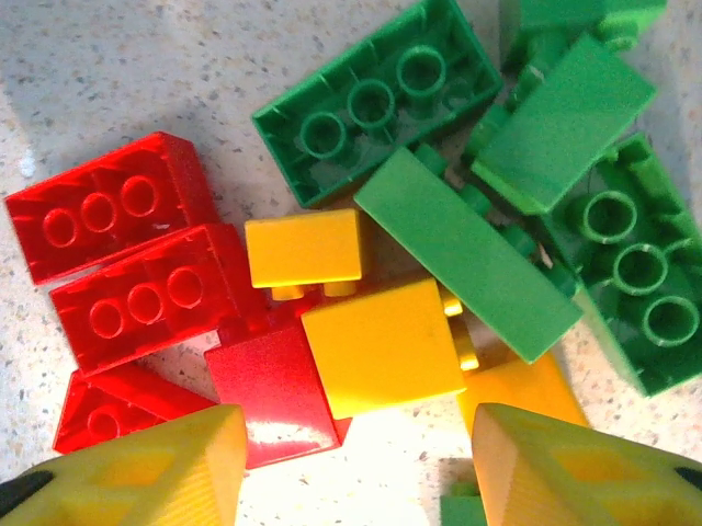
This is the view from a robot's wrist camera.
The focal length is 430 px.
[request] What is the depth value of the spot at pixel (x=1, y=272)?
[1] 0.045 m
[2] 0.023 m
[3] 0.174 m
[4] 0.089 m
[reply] 3
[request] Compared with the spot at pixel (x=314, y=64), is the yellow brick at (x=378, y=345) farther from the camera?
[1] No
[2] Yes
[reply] 1
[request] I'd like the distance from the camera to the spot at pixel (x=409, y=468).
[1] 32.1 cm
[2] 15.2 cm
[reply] 2
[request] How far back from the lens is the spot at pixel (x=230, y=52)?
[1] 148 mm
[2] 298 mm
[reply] 1
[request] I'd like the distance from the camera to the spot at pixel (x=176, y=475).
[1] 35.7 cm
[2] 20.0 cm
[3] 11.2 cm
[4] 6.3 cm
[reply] 4
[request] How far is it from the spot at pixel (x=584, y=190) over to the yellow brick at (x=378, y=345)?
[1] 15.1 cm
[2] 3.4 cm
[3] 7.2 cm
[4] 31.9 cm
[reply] 3
